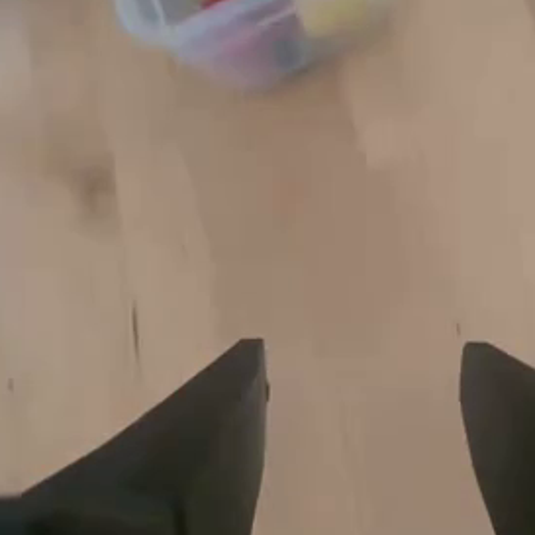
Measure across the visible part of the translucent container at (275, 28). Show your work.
Real size ≈ 12.3 cm
Opposite edges: (118, 9), (385, 9)
Size in pixels = 385 - 118 = 267 px
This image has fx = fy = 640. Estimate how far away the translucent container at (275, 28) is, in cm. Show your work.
Depth = focal length * real size / size in pixels = 640 * 12.3 / 267 = 29.5 cm
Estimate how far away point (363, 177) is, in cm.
31.5
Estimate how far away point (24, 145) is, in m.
0.398
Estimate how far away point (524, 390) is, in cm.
8.5
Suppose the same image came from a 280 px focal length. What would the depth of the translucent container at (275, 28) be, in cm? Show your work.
Depth = focal length * real size / size in pixels = 280 * 12.3 / 267 = 12.9 cm
